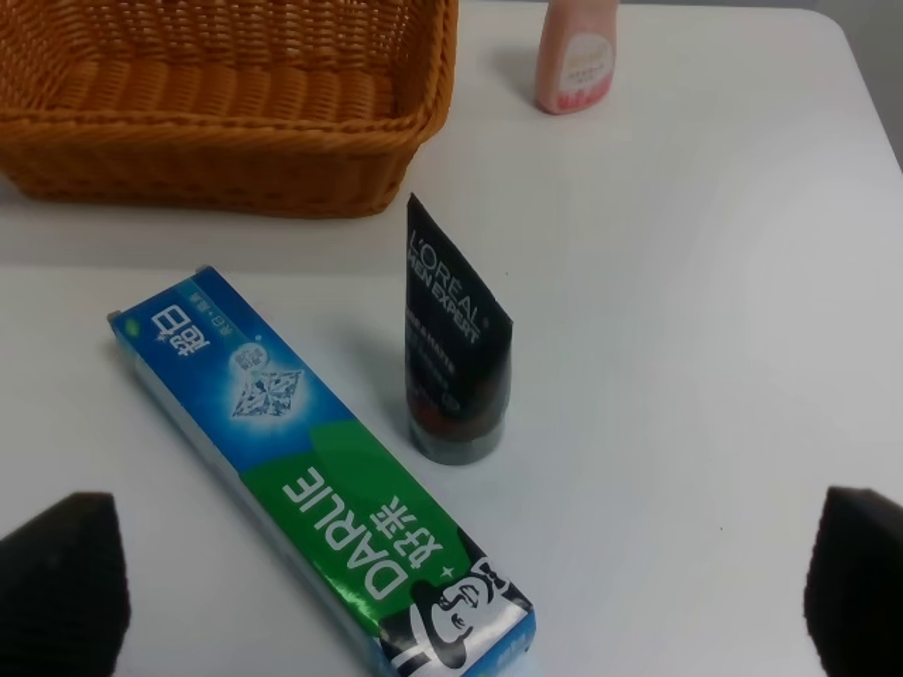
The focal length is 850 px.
The gap between the jaw tips and the orange wicker basket seen at (213,169) is about 38.9 centimeters.
